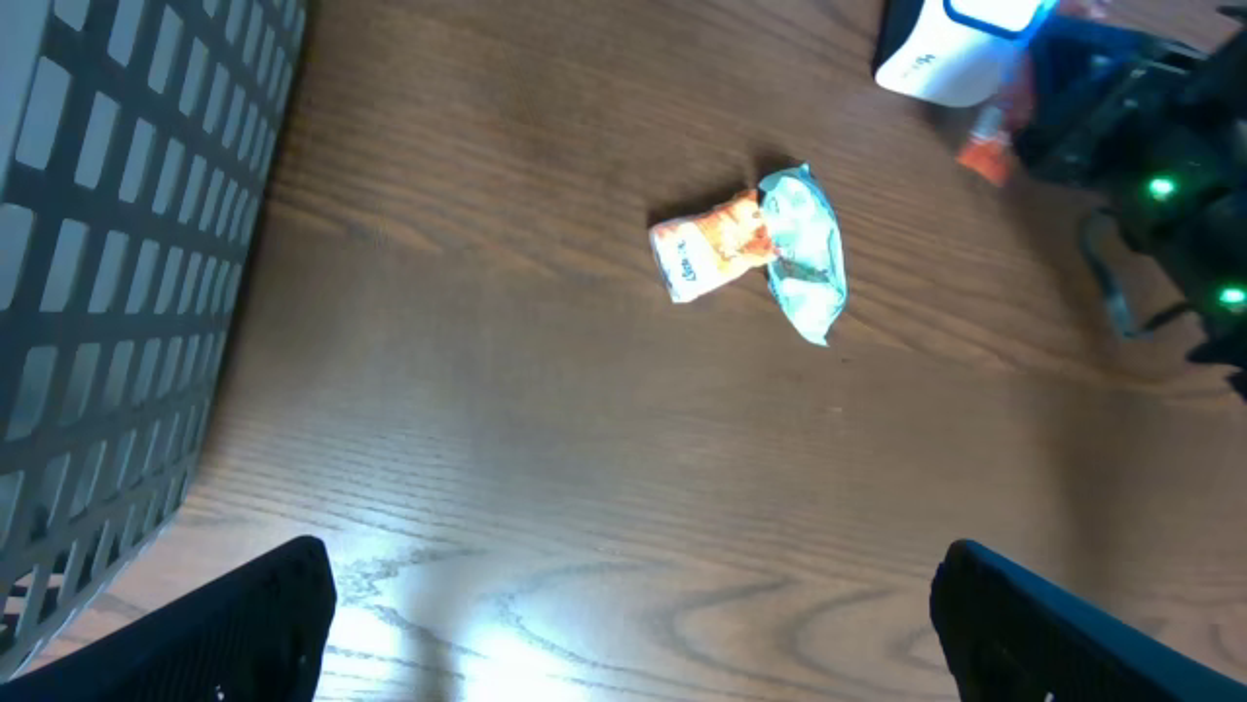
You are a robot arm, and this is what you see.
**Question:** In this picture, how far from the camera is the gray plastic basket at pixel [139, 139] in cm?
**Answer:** around 19.6 centimetres

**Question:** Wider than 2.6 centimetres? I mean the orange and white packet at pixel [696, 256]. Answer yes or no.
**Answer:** yes

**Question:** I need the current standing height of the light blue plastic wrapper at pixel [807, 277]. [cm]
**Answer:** around 5.0 centimetres

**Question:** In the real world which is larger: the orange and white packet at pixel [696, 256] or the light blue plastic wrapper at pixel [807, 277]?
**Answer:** the light blue plastic wrapper

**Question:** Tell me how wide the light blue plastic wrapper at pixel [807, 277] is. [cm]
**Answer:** around 4.3 centimetres

